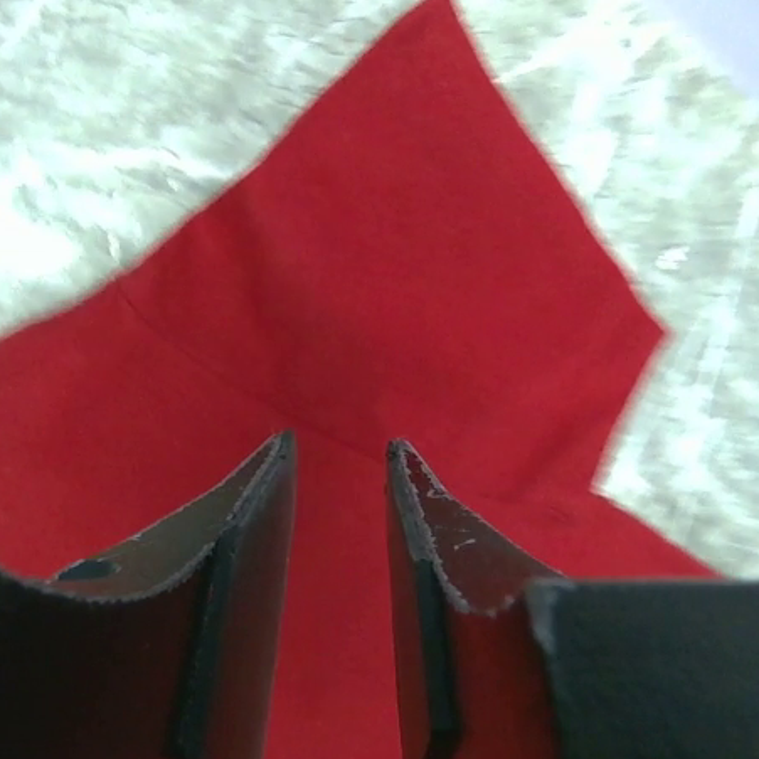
Projected onto the approach axis, the distance from the fingertips to the red cloth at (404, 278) comes to 113 millimetres.
Horizontally, the red cloth is offset from the gripper to the right.
